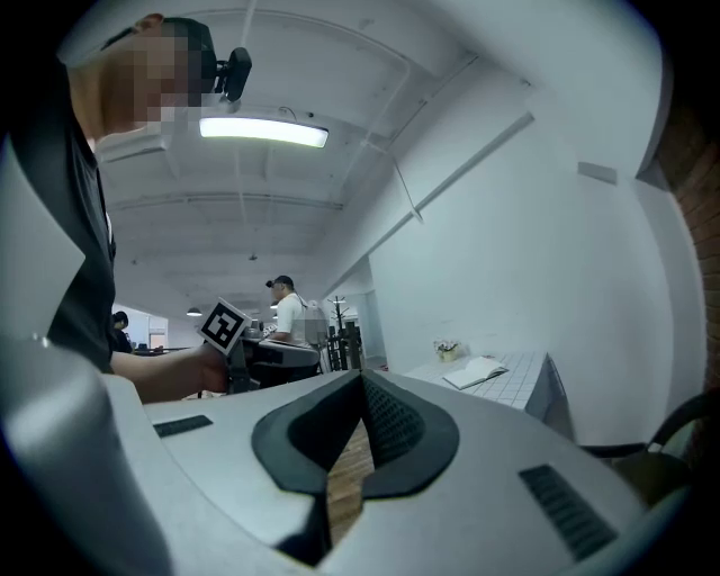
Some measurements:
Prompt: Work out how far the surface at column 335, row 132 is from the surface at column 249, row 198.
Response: approx 1.72 metres

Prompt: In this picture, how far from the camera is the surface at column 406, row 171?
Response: Around 1.59 metres.

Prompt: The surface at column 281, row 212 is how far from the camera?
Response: Close to 2.99 metres.

